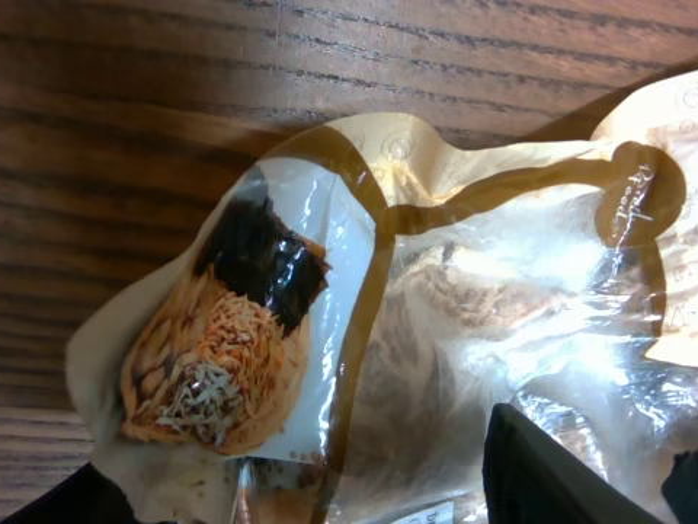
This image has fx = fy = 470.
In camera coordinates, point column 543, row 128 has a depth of 0.10 m.
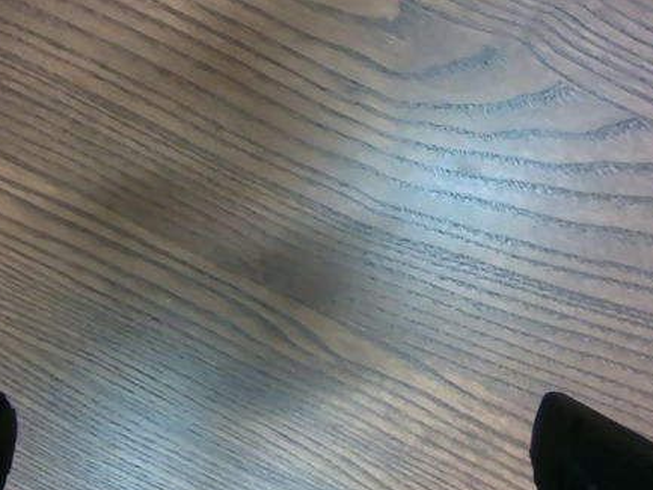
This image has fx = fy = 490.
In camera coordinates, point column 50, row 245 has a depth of 0.20 m.
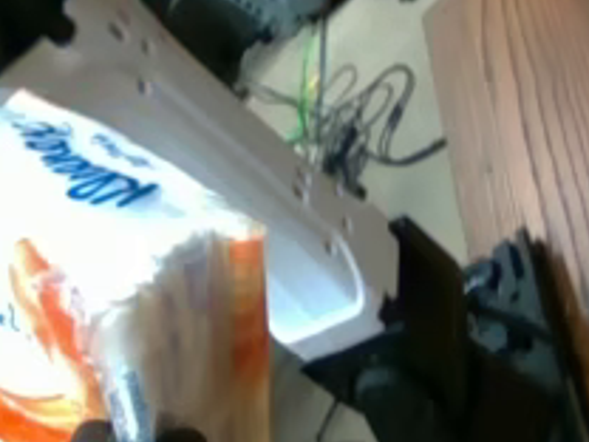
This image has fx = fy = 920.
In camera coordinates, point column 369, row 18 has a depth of 3.03 m.
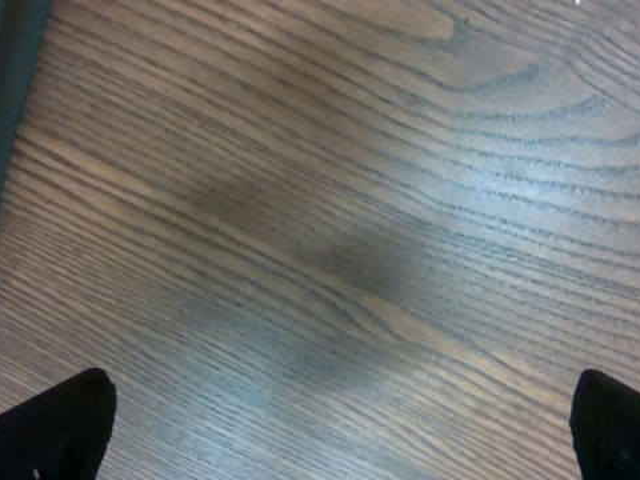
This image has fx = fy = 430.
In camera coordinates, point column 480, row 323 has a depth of 0.20 m.
